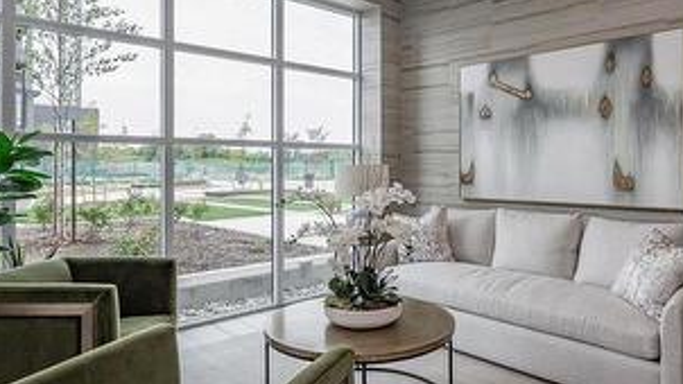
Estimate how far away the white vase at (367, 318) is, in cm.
234.8
